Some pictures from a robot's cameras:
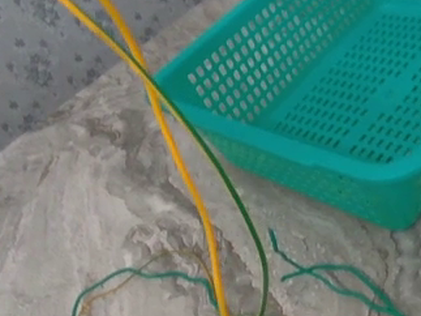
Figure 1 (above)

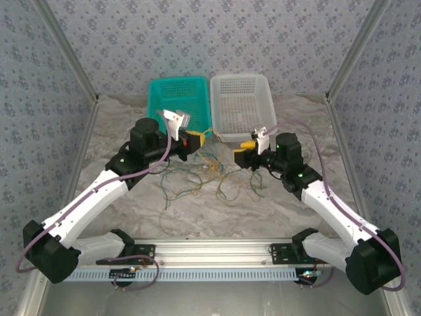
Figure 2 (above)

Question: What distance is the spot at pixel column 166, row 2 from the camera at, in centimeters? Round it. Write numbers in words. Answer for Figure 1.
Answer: Eighty-four centimetres

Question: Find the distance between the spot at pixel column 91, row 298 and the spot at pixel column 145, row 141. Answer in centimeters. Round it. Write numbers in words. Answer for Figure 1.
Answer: Twenty centimetres

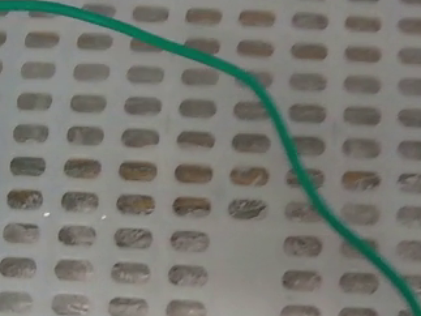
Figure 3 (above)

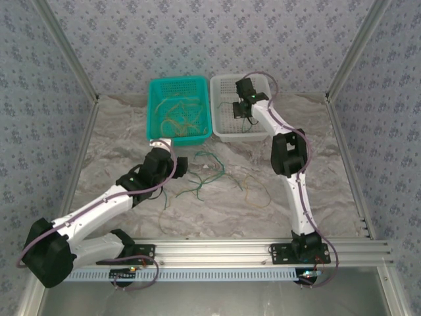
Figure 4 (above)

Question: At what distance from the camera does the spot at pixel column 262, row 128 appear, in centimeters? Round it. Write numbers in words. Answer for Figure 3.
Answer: Fifteen centimetres

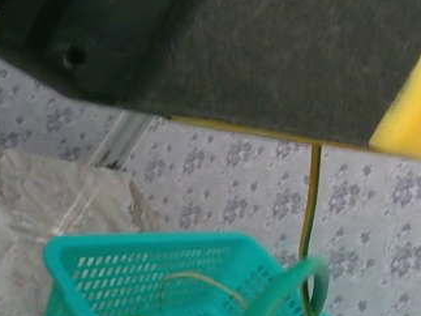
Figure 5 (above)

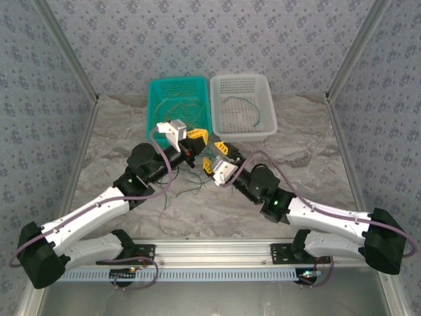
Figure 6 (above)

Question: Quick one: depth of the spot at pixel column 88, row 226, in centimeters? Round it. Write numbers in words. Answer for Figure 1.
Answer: Fifty-one centimetres

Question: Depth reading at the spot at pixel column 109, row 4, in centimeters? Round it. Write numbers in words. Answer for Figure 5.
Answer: Eight centimetres

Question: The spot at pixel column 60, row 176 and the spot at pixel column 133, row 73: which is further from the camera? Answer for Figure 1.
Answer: The spot at pixel column 133, row 73

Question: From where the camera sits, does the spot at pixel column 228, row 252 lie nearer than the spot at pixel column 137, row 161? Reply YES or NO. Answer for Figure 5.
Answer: YES

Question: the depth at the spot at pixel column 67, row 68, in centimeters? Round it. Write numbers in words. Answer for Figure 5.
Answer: Eight centimetres

